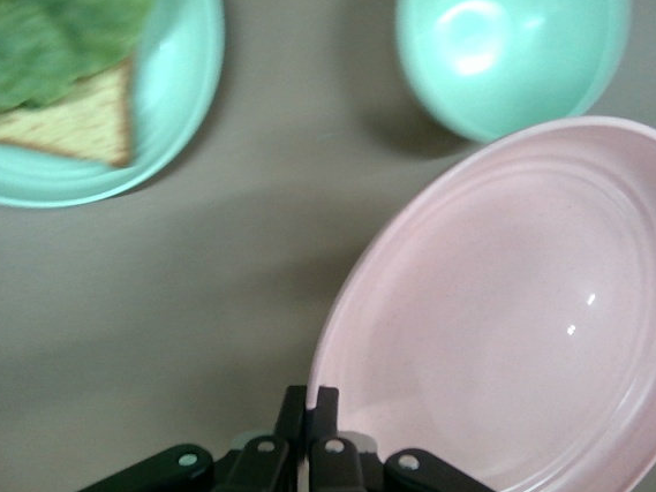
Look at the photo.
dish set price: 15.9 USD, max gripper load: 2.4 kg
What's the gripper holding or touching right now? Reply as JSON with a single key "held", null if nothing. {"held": "pink plate"}
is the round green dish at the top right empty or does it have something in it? empty
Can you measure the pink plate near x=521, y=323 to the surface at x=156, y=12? 9.9 inches
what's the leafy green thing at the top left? a lettuce leaf
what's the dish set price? 15.9 USD
